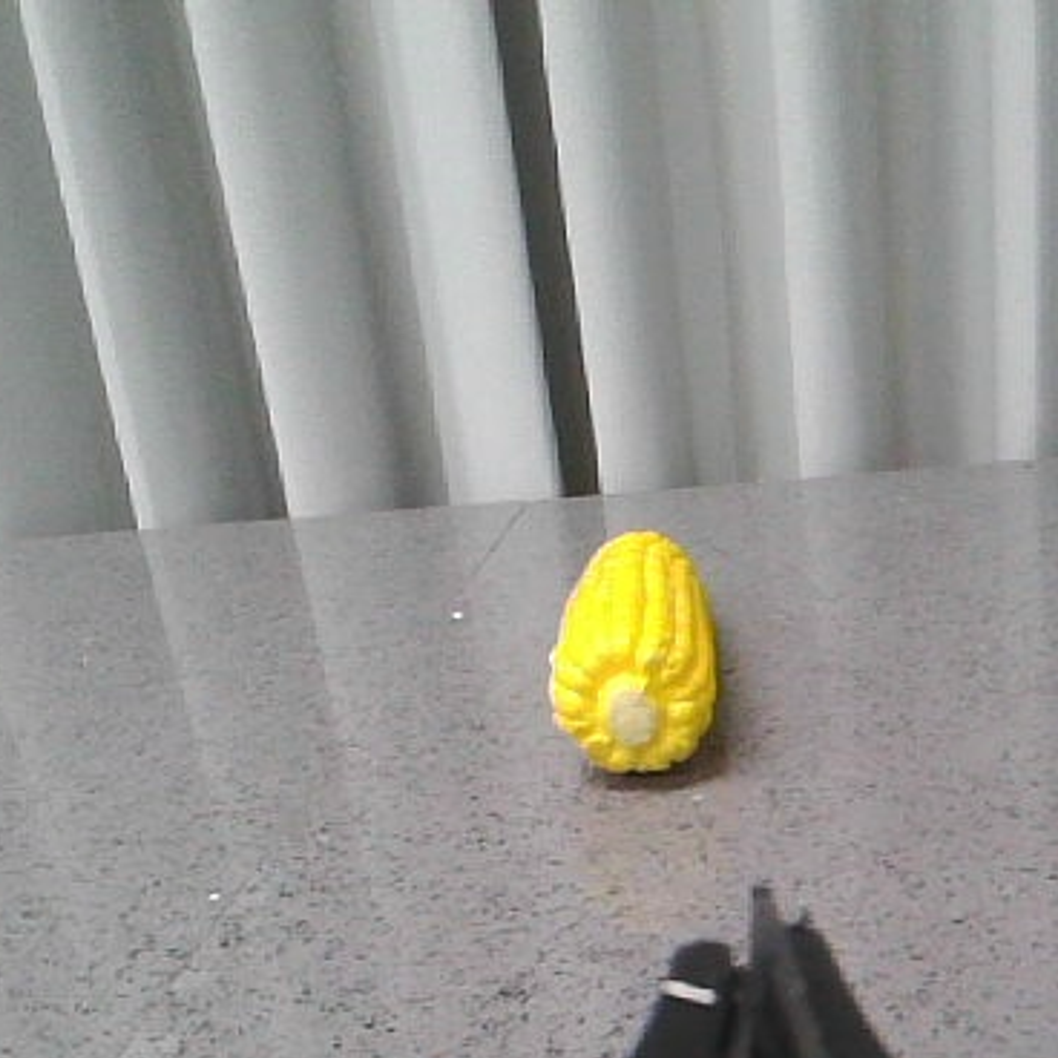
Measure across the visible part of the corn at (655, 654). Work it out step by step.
Actual span ≈ 5.0 cm
Endpoints: (550, 654), (717, 654)
Span in the image = 717 - 550 = 167 px
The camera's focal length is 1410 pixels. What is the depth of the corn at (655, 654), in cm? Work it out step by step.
Distance from the camera = focal length · actual span / span in the image = 1410 · 5.0 / 167 = 42.2 cm
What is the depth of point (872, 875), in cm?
35.5
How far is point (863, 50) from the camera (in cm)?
69.8
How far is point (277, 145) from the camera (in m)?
0.733
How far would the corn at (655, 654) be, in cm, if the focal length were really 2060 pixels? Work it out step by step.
Distance from the camera = focal length · actual span / span in the image = 2060 · 5.0 / 167 = 61.7 cm
